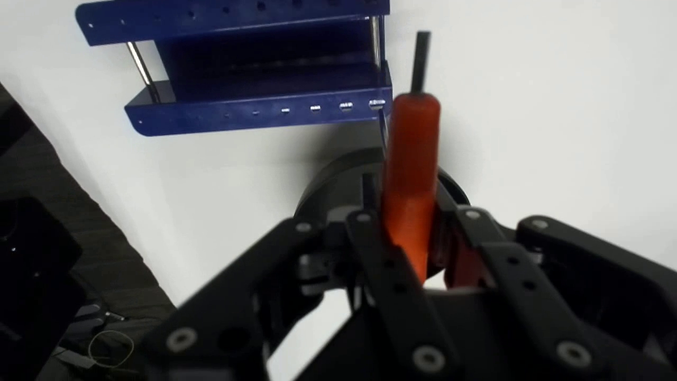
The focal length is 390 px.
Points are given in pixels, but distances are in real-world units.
| line length point (369, 278) to point (401, 153) | 2.3 inches. |
| camera range to point (369, 278) | 3.6 inches. |
| depth at point (604, 142) | 13.2 inches. |
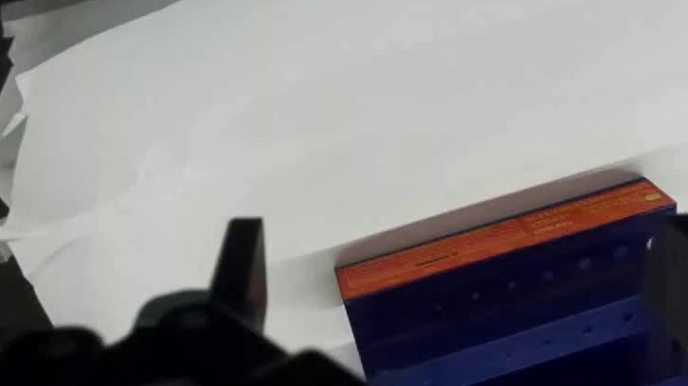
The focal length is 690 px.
| line length point (389, 182) to point (176, 176) | 4.3 inches. |
| camera range to point (338, 62) | 12.7 inches. |
| depth at point (176, 176) | 13.1 inches. |
